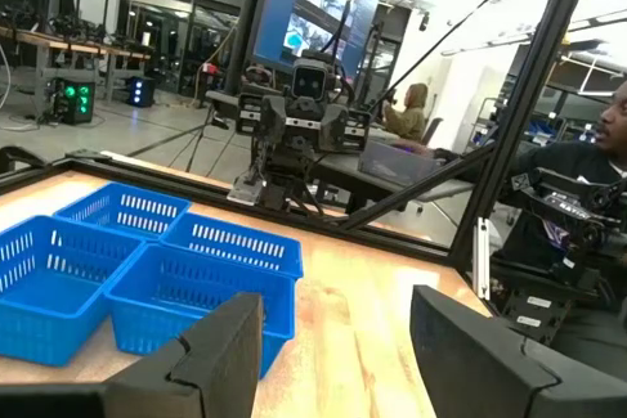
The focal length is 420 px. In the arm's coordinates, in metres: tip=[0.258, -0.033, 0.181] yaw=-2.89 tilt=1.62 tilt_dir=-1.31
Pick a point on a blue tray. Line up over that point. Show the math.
Blue tray: pixel (16, 305)
Where the gripper would land: below the image
Offset right in the image ≈ -0.171 m
Offset up in the image ≈ 0.151 m
Image right, in the arm's axes = (cos(yaw), sin(yaw)) = (cos(-2.89), sin(-2.89)) = (-0.969, -0.249)
Image up, in the arm's axes = (-sin(yaw), cos(yaw)) = (0.249, -0.969)
Move = offset right × image right + offset up × image up = -0.171 × (-0.969, -0.249) + 0.151 × (0.249, -0.969) = (0.203, -0.104) m
Target = tip + move = (0.258, -0.033) + (0.203, -0.104) = (0.461, -0.137) m
Distance to move = √(0.203² + (-0.104)²) = 0.228 m
Lined up before moving (within 0.02 m)? 0.228 ≥ 0.02, so no
